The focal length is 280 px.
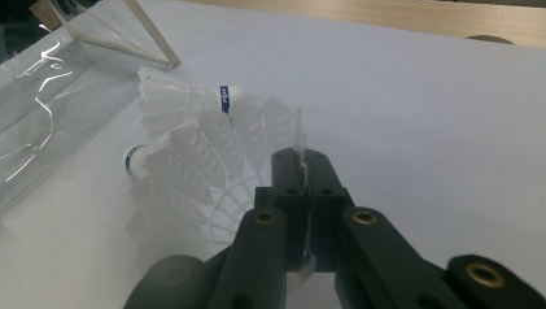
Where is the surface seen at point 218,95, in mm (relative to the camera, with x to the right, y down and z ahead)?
(-43, -46, 221)

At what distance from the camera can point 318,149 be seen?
0.662 feet

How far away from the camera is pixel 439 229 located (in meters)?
0.15

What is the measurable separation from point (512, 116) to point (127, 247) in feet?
0.89

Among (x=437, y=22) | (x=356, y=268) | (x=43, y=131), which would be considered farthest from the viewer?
(x=437, y=22)

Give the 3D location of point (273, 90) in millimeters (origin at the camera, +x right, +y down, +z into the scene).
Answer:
(0, -57, 249)

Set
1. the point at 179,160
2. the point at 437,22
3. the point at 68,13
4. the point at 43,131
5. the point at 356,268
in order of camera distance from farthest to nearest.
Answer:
1. the point at 68,13
2. the point at 437,22
3. the point at 43,131
4. the point at 179,160
5. the point at 356,268

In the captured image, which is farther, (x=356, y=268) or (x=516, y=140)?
(x=516, y=140)

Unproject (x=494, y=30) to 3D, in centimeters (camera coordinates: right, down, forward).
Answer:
(22.0, -12.3, 27.8)

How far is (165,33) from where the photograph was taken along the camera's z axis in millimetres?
355

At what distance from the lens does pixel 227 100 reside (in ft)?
0.71

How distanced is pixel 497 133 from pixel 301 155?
0.496 feet

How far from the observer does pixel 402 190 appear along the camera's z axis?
0.564 feet

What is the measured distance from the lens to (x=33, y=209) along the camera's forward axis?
0.22 m

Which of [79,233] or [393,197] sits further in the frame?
[79,233]

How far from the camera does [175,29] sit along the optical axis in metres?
0.35

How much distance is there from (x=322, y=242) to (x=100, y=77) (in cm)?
33.5

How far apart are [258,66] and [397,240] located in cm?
24.0

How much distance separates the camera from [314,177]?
89 mm

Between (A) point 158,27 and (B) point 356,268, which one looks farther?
(A) point 158,27

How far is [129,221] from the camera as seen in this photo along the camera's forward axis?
19.0 centimetres

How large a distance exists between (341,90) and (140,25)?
199 mm

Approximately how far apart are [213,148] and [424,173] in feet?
0.43
